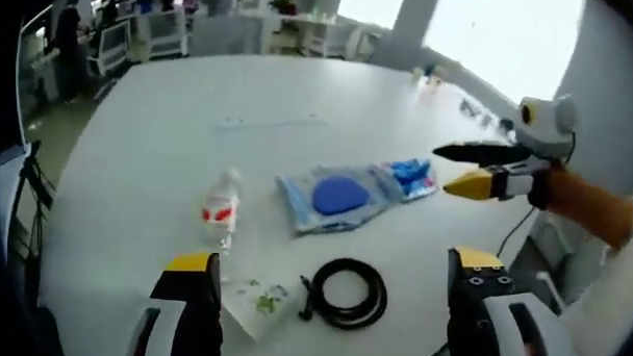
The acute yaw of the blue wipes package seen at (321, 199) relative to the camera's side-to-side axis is 19 degrees.
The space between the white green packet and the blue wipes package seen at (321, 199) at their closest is 7 centimetres.
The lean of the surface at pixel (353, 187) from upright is 88 degrees.
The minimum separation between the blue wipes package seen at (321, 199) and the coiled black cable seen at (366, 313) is 5 centimetres.
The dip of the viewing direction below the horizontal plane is 45 degrees.
